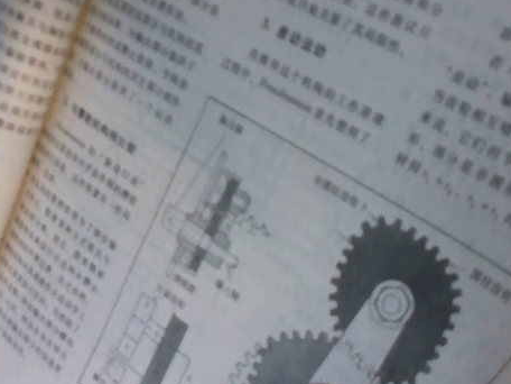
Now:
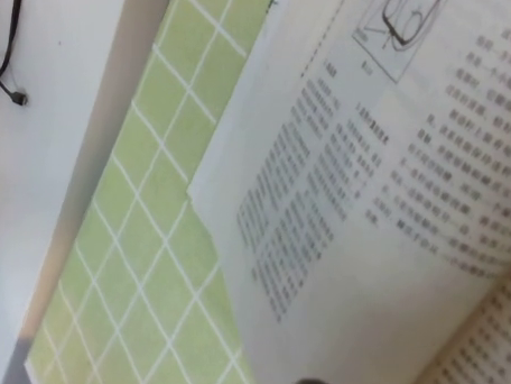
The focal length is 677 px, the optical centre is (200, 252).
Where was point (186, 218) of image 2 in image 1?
out of view
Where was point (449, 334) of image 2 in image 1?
[4, 196]
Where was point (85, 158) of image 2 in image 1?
out of view
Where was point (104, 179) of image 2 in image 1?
out of view
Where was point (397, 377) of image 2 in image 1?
out of view
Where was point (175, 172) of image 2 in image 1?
out of view
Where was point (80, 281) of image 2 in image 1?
out of view
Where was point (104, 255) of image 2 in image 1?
out of view
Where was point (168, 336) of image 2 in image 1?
out of view
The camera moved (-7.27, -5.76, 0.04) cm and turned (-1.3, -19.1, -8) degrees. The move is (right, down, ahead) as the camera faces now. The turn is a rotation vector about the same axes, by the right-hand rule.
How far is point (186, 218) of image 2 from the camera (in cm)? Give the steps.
Same point in image 1: out of view, so can't triangulate
Estimated depth ≈ 41.4 cm
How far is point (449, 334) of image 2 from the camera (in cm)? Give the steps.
Same point in image 1: (4, 196)
Lens distortion: small
Corrected for the turn = (4, 196) rotated by (1.3, 19.1, 8) degrees = (244, 172)
Parallax in x = 244 − 449 = -205 px
Pixels from centre = 244 − 200 = 44 px
Depth = (focal length × move right − pixels from centre × move ahead) / parallax = (677 × (-7.27) − 44 × 0.04) / (-205) = (-4921.79 − 1.76) / (-205) = -4923.55 / (-205) = 24.0 cm
